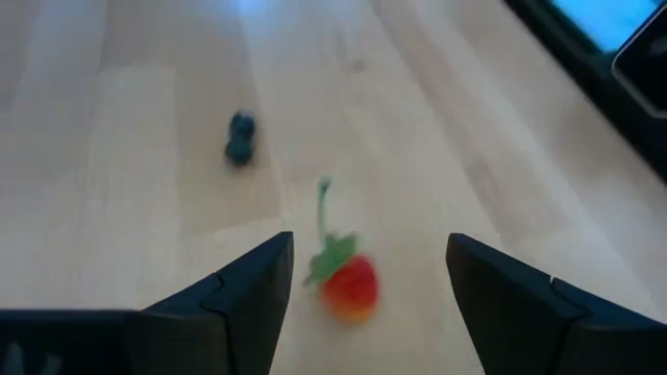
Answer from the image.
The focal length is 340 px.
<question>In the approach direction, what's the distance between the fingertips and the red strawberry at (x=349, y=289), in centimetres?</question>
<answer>I'd say 2.0 cm.</answer>
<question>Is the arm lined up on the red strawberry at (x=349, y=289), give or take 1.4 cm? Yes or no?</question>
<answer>No</answer>
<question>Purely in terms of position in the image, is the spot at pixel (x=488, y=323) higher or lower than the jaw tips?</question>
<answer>The spot at pixel (x=488, y=323) is lower in the image.</answer>
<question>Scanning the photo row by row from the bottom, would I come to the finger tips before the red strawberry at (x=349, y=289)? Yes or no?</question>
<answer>No.</answer>
